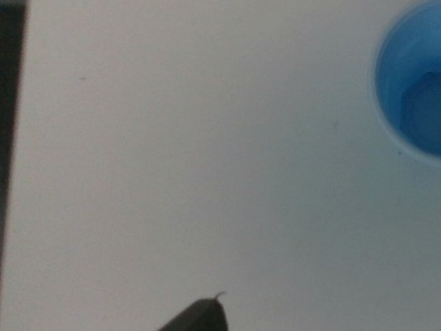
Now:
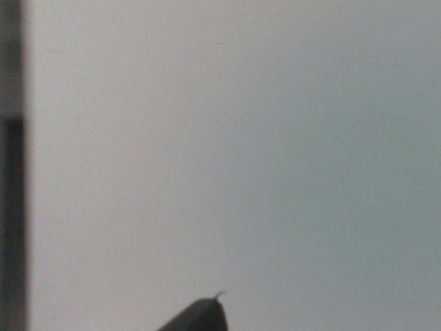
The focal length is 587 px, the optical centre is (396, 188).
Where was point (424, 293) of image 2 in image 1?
out of view
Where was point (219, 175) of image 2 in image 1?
[236, 166]
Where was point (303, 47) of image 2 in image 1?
[359, 12]
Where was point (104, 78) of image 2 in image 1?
[99, 17]
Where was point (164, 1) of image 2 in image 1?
out of view
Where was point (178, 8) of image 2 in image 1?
out of view
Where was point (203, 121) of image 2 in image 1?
[222, 94]
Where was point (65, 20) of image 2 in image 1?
out of view
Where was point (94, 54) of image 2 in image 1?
out of view
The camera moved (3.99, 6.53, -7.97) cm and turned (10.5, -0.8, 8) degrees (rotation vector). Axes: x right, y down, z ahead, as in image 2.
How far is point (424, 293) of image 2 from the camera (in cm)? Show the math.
Match in image 1: out of view, so can't triangulate
Depth by eye ~ 36.4 cm
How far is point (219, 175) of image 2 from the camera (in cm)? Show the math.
Match in image 1: (236, 166)
Lens distortion: small
With the camera's turn undone = (236, 166) rotated by (-10.5, 0.8, -8) degrees = (249, 296)
Parallax in y = 296 - 175 = 121 px
Pixels from centre = 296 - 188 = 108 px
Depth = (focal length * move down - pixels from centre * move ahead) / parallax = (587 * 6.53 - 108 * (-7.97)) / 121 = (3833.11 - (-860.76)) / 121 = 4693.87 / 121 = 38.8 cm
